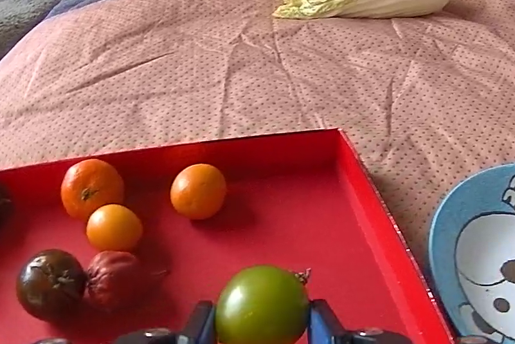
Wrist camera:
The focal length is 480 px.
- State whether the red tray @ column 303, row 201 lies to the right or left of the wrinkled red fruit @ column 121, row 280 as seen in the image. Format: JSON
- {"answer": "right"}
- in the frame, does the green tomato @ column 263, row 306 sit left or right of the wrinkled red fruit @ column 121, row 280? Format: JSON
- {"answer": "right"}
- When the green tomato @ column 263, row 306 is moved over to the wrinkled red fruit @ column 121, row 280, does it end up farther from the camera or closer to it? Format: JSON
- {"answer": "farther"}
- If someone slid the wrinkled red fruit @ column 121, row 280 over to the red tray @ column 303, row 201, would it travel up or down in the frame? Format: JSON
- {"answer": "up"}
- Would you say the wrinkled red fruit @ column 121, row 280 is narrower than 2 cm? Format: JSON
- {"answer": false}
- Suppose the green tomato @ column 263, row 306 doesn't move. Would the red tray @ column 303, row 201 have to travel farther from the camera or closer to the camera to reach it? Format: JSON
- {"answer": "closer"}
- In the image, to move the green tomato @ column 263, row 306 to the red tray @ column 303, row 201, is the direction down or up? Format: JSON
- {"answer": "up"}
